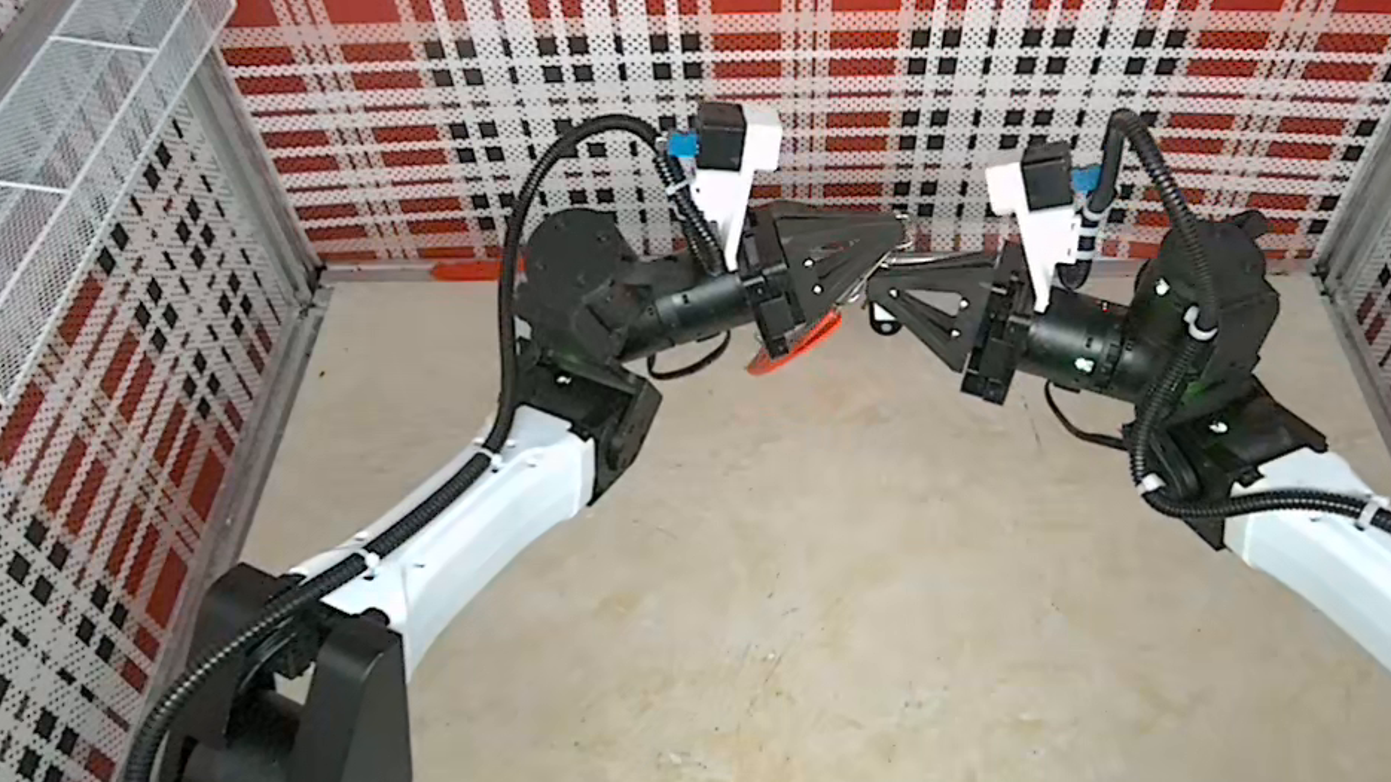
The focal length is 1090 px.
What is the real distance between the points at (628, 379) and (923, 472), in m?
0.47
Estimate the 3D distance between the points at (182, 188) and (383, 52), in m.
0.24
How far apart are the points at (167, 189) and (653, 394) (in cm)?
64.4
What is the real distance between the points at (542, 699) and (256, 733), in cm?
45.7
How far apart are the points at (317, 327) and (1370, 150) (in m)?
1.16
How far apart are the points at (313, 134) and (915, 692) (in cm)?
83.4
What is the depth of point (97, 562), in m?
0.92
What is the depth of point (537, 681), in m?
0.93
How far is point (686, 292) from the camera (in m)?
0.66
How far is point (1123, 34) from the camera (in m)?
1.08
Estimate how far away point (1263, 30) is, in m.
1.06
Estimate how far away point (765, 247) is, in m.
0.64
